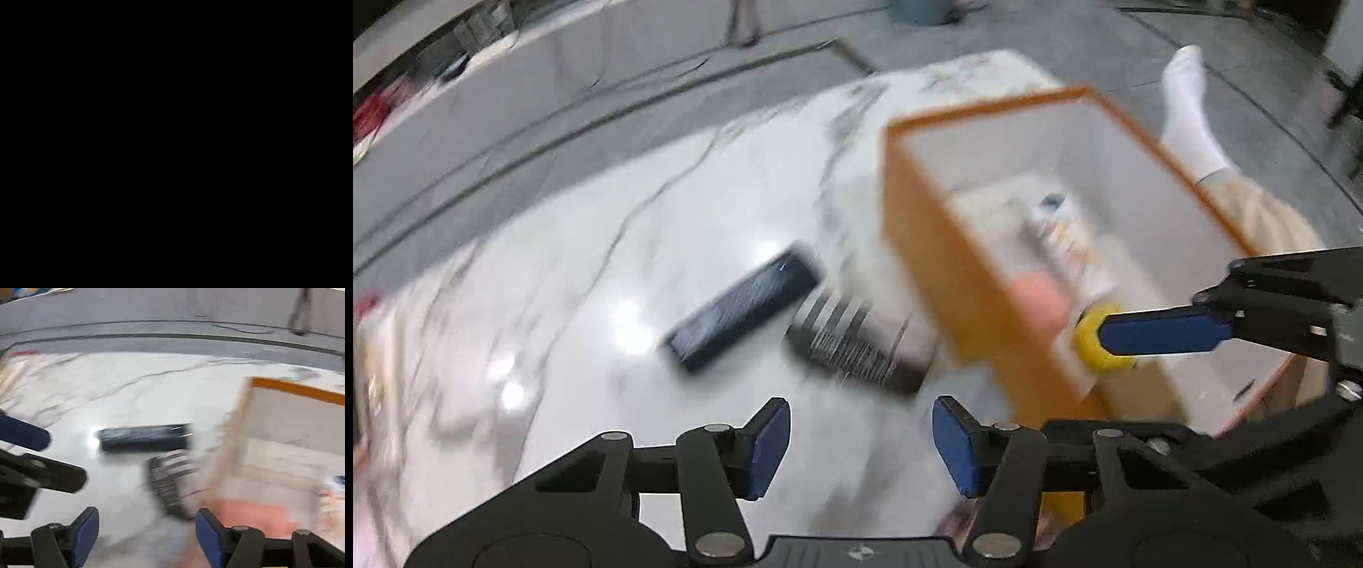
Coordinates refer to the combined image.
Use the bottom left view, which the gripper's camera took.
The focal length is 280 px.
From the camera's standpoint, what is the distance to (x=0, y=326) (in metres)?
2.212

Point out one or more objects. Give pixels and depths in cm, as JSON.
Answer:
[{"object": "black oblong case", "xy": [145, 437], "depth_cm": 40.1}, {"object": "long white counter", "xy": [191, 292], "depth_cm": 160.3}, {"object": "dark comb", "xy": [172, 483], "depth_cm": 34.3}, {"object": "marble table", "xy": [114, 387], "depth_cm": 54.7}, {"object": "orange-rimmed white box", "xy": [332, 397], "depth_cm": 30.7}, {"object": "flat white box", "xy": [286, 456], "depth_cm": 37.2}]

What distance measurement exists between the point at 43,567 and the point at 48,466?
0.252ft

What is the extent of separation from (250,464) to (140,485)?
0.488ft

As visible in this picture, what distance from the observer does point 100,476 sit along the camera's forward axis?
388 mm

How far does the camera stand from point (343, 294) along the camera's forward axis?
51.07 inches

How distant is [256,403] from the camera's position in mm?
359

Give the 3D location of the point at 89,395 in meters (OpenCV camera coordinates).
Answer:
(-0.161, -0.065, 0.540)

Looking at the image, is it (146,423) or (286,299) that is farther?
(286,299)

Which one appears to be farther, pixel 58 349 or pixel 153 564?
pixel 58 349

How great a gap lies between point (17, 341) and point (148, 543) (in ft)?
7.541

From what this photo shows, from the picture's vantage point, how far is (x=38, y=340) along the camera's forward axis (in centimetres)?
195.8

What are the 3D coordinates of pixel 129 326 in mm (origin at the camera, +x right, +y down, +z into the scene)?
(-277, -687, 1824)

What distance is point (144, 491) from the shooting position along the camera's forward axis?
0.363m

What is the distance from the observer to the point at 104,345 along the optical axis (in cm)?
167.3

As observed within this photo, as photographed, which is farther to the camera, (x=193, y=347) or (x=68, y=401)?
(x=193, y=347)

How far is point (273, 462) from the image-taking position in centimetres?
36.8

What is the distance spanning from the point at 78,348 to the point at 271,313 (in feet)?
3.970
